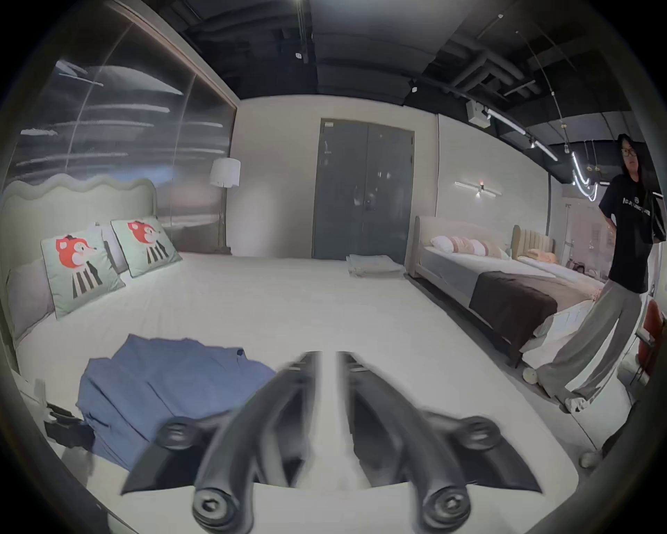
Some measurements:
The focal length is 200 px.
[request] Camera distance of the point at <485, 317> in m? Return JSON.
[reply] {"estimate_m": 1.26}
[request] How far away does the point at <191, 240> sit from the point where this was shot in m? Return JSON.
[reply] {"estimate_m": 1.91}
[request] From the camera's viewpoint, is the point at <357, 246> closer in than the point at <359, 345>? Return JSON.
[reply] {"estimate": false}
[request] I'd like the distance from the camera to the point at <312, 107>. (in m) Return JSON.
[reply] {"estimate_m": 2.33}
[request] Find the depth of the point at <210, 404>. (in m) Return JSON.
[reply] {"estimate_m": 0.24}
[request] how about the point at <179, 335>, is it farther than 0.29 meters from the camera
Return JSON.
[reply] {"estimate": true}
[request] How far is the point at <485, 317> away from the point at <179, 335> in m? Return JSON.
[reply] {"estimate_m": 1.86}
